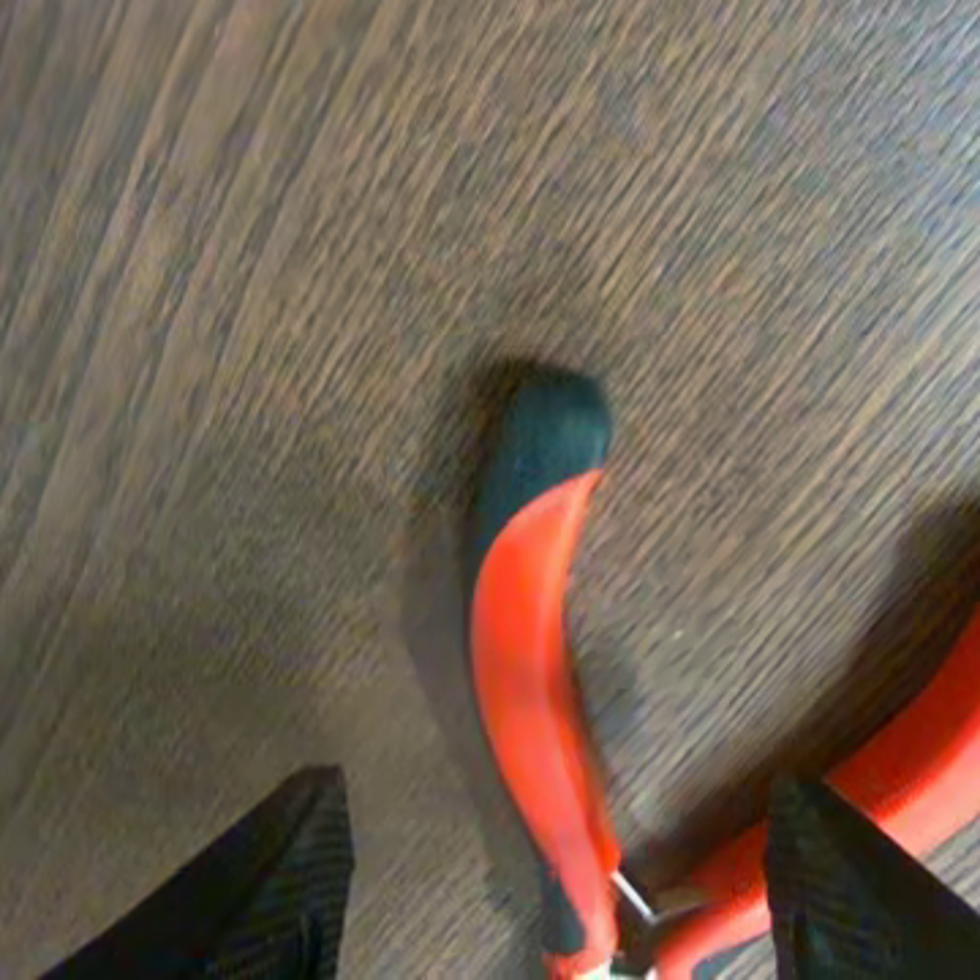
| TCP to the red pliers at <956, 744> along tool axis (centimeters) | 1.1 |
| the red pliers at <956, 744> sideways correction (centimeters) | right 4.9 |
